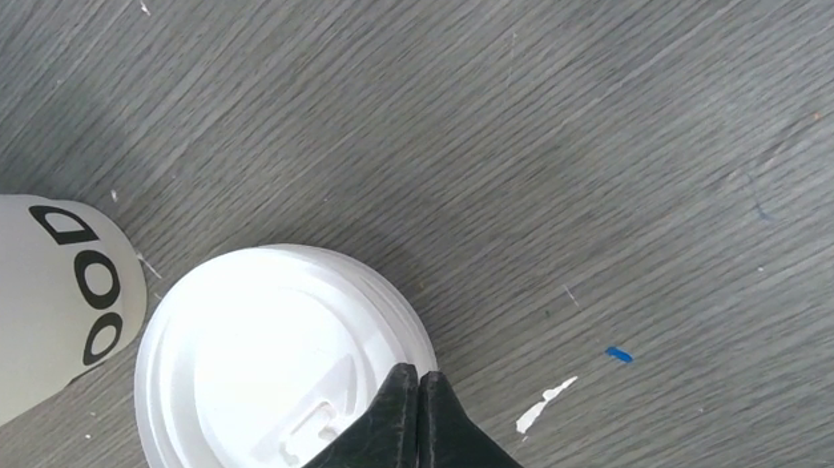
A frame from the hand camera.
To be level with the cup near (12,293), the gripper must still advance 2.1 centimeters.
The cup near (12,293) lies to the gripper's left.
